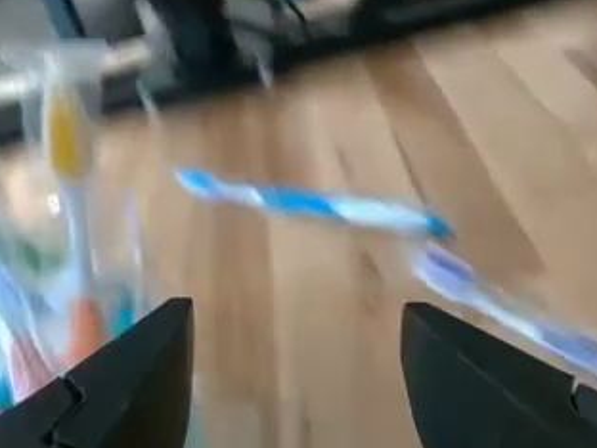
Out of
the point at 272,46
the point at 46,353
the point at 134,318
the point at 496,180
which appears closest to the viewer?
the point at 46,353

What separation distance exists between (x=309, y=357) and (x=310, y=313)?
0.093 ft

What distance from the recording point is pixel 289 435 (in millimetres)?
256

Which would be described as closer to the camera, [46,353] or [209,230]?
[46,353]

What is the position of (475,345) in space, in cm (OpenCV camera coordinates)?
(2.4, 1.7, 8.8)

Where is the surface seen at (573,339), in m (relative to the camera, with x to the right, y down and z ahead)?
(0.112, 0.048, 0.262)

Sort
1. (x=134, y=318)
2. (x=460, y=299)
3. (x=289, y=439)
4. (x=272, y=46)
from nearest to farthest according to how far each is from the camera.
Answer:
(x=134, y=318), (x=289, y=439), (x=460, y=299), (x=272, y=46)

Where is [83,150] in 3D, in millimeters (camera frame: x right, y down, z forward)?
(-62, -21, 175)

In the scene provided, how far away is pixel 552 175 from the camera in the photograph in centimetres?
35.4

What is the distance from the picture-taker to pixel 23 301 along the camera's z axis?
0.184 meters

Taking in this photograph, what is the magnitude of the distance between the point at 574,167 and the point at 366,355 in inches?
6.57

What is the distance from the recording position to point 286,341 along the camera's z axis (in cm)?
29.9

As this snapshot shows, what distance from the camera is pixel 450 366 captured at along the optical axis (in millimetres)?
88

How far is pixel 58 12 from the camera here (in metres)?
1.509

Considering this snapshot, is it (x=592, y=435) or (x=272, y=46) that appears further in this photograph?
(x=272, y=46)

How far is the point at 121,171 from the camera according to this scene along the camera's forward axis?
478 millimetres

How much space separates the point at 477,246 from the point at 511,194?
0.149 feet

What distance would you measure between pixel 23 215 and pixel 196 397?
0.255 metres

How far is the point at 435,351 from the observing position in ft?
0.306

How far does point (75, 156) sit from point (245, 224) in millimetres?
212

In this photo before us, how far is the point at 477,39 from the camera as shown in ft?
1.676

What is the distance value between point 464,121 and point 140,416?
38.3 cm

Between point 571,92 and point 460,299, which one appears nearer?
point 460,299
